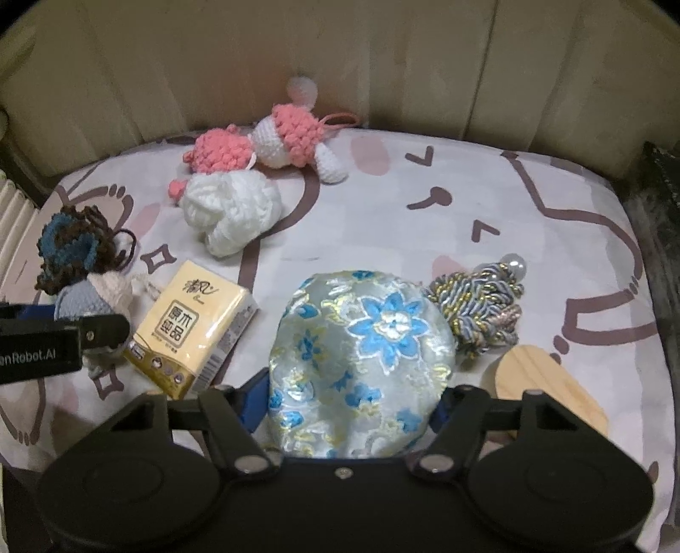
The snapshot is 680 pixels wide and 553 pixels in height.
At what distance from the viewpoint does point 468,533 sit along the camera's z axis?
3.7 cm

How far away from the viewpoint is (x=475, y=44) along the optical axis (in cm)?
16.9

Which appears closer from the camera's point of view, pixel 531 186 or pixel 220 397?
pixel 220 397

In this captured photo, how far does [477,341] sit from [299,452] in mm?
96

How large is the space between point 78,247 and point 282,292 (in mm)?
164

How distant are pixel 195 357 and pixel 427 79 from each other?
261 mm

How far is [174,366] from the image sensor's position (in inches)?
5.77

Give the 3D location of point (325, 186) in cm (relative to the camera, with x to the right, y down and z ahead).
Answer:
(-1.6, -8.3, 23.3)

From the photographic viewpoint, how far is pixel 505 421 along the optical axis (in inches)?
3.15

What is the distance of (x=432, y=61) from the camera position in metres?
0.192

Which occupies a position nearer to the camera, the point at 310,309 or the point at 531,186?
the point at 310,309

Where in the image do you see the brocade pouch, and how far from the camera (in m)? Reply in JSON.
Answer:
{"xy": [361, 362], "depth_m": 0.107}

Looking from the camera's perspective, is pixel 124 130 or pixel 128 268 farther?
pixel 124 130

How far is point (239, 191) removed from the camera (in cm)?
17.9

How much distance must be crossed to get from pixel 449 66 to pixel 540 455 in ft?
0.858

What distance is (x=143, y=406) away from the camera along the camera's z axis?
74mm

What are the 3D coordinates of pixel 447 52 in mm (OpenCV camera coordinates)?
(78, -188, 182)

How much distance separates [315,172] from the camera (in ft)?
0.788
